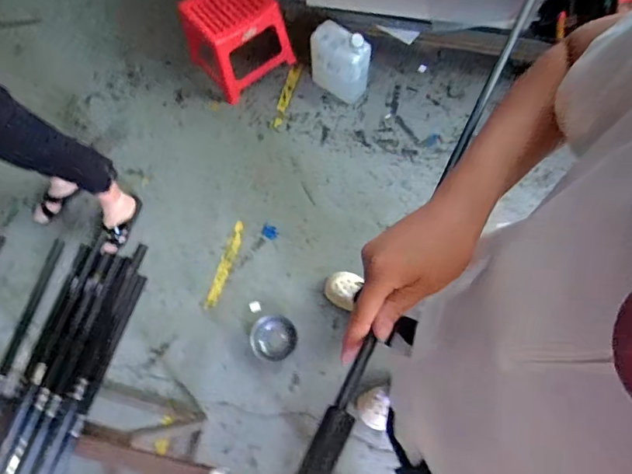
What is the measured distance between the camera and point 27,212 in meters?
1.65

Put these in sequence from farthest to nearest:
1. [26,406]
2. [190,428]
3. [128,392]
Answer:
[128,392] > [190,428] > [26,406]

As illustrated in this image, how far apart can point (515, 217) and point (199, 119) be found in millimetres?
1257

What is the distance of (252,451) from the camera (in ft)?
4.14

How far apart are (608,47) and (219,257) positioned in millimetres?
1250

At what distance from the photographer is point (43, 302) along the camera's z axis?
1451mm

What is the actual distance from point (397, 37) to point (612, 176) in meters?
1.35

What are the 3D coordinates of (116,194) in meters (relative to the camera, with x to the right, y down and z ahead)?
(-0.582, -0.124, 1.298)

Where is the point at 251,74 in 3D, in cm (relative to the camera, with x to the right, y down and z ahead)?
(-22.5, -56.4, 154.1)

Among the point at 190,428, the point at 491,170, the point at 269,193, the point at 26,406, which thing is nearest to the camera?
the point at 491,170

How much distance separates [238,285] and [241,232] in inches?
6.78

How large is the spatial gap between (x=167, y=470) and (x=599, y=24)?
0.88 meters

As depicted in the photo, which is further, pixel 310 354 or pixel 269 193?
pixel 269 193

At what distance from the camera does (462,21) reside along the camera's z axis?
4.313 ft

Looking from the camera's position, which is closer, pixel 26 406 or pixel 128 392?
pixel 26 406

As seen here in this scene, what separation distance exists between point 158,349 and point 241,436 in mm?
355

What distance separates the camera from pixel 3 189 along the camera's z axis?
5.700 feet

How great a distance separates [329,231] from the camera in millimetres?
1445

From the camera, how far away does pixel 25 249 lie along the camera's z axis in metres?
1.69

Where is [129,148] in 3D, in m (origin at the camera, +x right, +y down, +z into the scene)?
(-0.629, -0.297, 1.496)

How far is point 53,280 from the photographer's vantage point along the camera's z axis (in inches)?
58.59

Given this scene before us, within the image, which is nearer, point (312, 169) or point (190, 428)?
point (190, 428)

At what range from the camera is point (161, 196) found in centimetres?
151.3
